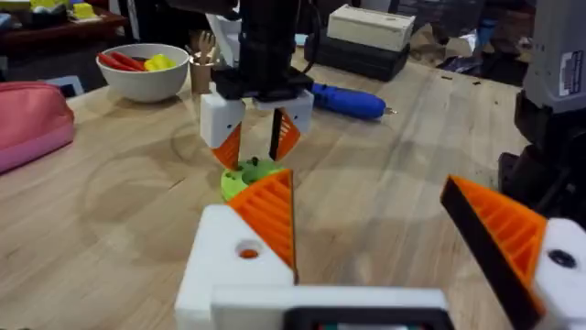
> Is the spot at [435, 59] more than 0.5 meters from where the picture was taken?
yes
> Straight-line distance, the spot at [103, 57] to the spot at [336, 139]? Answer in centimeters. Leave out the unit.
42
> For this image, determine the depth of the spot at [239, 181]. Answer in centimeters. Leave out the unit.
41
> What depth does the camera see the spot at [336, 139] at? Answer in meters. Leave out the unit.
0.55
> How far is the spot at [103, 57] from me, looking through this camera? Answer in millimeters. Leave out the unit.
572
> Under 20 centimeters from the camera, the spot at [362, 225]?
no
